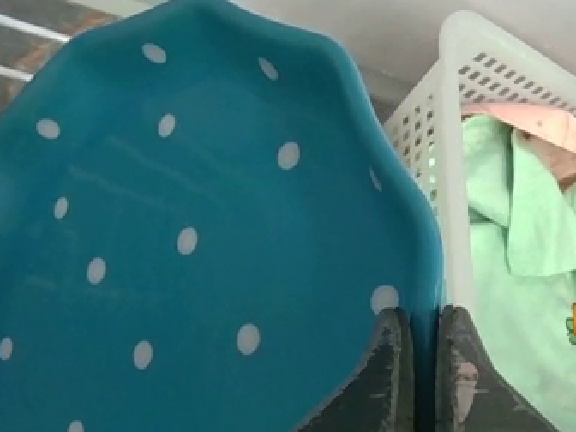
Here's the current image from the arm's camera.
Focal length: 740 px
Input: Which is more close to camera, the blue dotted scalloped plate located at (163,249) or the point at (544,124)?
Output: blue dotted scalloped plate located at (163,249)
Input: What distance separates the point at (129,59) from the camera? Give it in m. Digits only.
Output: 0.210
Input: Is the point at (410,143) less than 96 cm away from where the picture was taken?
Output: yes
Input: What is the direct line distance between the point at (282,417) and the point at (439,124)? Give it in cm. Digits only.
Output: 26.4
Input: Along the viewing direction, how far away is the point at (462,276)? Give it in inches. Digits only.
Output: 14.3
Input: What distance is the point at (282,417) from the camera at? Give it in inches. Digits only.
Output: 6.5
